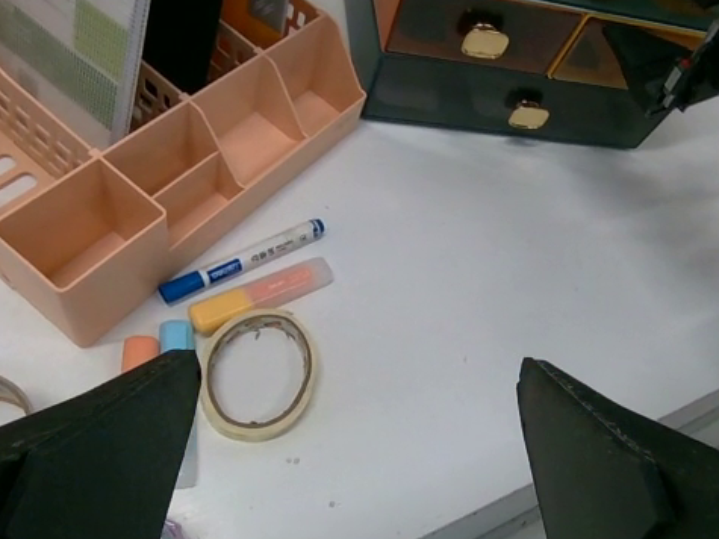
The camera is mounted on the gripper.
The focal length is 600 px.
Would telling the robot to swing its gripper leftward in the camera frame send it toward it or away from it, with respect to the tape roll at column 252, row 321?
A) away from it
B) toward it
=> B
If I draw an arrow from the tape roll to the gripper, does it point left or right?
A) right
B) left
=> A
